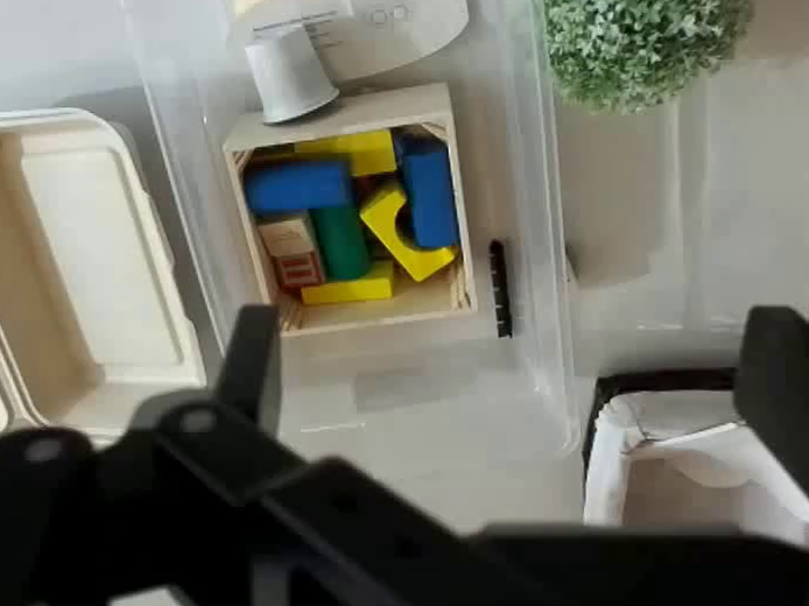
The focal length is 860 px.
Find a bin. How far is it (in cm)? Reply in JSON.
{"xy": [431, 388], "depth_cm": 61.3}
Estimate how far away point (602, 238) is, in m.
0.587
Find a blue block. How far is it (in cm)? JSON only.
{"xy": [297, 187], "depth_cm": 50.7}
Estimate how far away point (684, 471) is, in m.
0.636
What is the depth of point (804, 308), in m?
0.607
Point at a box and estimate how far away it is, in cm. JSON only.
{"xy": [391, 112], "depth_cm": 49.0}
